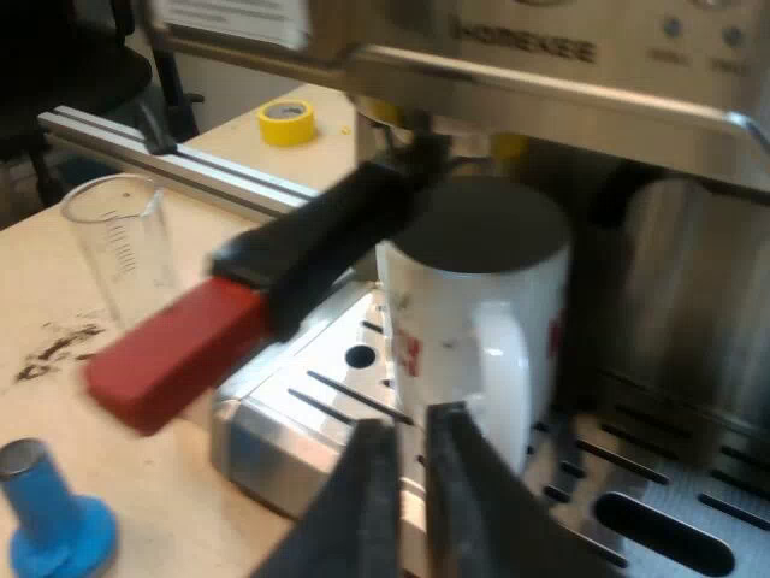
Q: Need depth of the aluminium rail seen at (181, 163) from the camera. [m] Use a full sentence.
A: The camera is separated from the aluminium rail seen at (181, 163) by 0.650 m.
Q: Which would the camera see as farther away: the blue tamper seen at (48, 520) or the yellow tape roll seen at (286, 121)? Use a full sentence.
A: When the blue tamper seen at (48, 520) and the yellow tape roll seen at (286, 121) are compared by camera distance, the farther is the yellow tape roll.
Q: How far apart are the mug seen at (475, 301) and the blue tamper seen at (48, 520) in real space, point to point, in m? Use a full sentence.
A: The mug seen at (475, 301) and the blue tamper seen at (48, 520) are 0.222 m apart.
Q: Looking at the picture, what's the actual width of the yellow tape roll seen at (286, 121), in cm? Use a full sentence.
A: The estimated width of the yellow tape roll seen at (286, 121) is 5.8 cm.
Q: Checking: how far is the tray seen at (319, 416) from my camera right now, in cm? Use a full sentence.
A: Relative to the camera, the tray seen at (319, 416) sits at a depth of 35.7 cm.
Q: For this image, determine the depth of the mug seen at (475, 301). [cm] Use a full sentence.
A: The distance between the lens and the mug seen at (475, 301) is 28.7 cm.
